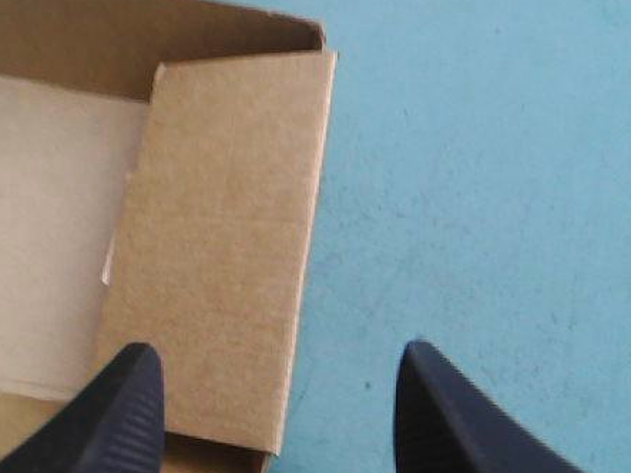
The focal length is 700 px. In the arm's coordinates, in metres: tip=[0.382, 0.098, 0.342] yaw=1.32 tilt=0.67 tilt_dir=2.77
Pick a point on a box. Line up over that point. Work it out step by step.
Box: at (67, 165)
Where the gripper would land: (232, 407)
Gap right in the picture: about -0.091 m
Gap up in the picture: about 0.132 m
Picture right, in the arm's axes = (cos(yaw), sin(yaw)) = (cos(1.32), sin(1.32)) = (0.248, 0.969)
Picture up, in the arm's axes = (-sin(yaw), cos(yaw)) = (-0.969, 0.248)
Move = gap right * picture right + gap up * picture up = -0.091 * (0.248, 0.969) + 0.132 * (-0.969, 0.248) = (-0.150, -0.055) m
New position = tip + move = (0.382, 0.098) + (-0.150, -0.055) = (0.232, 0.043) m
Length of the move = sqrt((-0.150)^2 + (-0.055)^2) = 0.160 m
Lined up before moving (within 0.02 m)? 0.160 >= 0.02, so no
